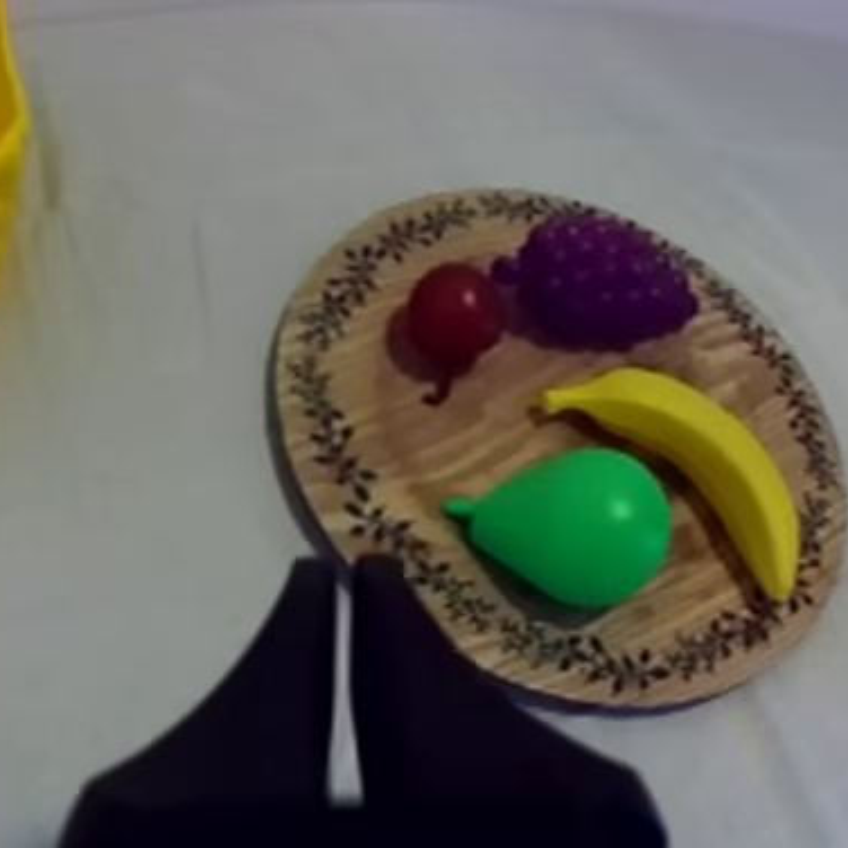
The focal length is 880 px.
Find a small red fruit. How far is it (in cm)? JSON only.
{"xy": [454, 307], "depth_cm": 43.1}
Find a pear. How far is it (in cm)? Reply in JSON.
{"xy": [571, 522], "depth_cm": 35.7}
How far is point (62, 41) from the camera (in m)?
0.63
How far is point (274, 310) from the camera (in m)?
0.47
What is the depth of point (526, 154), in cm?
59.7
